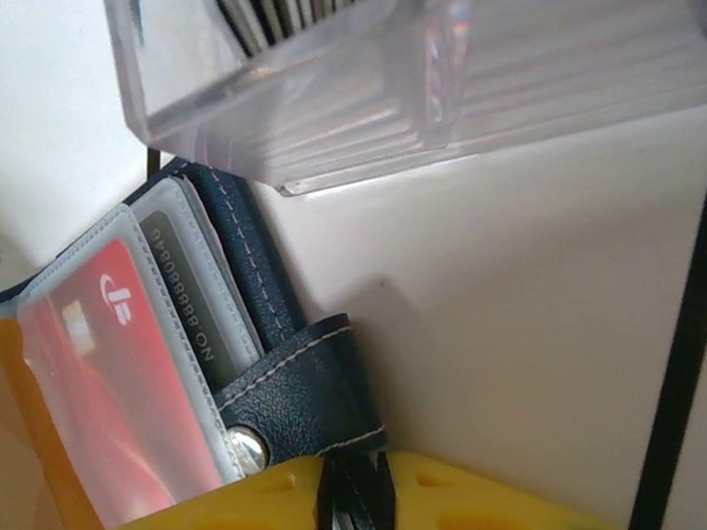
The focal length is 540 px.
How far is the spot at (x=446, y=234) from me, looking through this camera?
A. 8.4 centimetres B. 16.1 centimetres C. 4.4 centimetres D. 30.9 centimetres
A
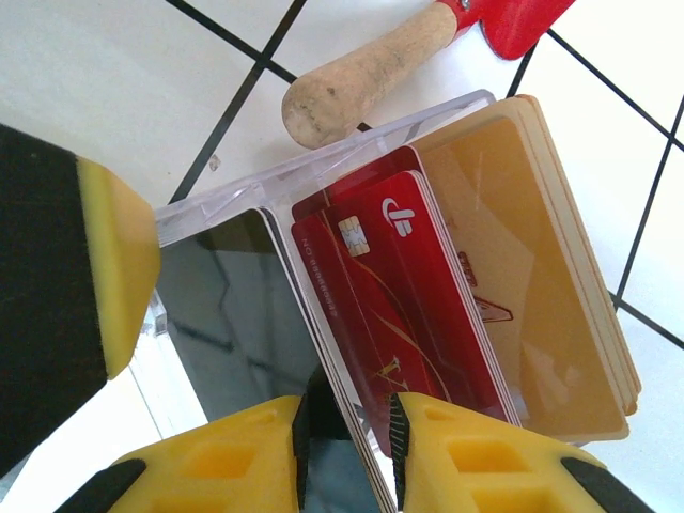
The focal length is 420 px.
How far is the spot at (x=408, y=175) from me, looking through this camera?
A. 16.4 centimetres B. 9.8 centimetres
B
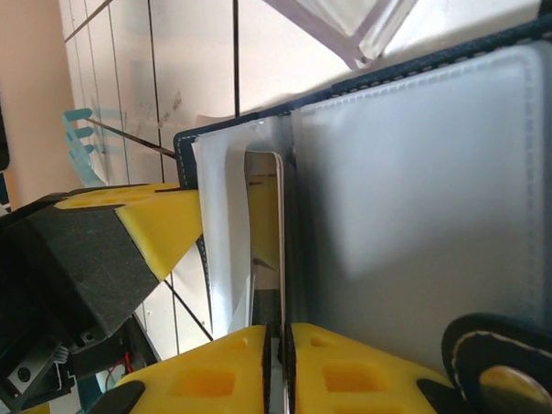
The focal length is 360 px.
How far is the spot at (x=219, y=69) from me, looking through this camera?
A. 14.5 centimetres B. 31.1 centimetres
A
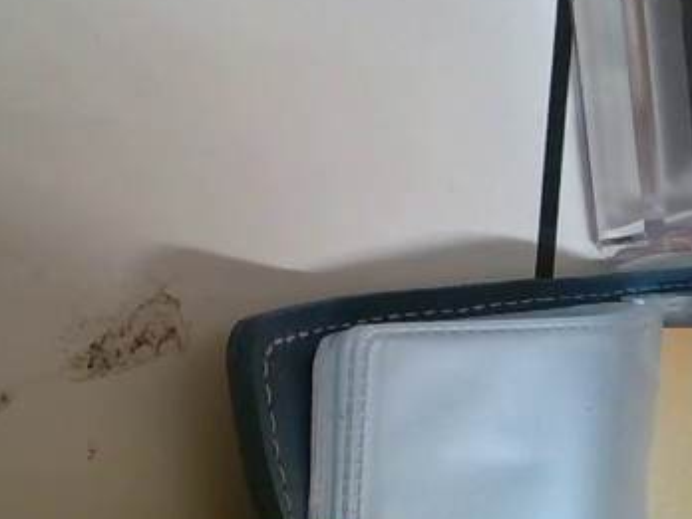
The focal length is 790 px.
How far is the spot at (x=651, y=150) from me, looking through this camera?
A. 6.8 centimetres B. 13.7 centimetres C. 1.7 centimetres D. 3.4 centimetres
B
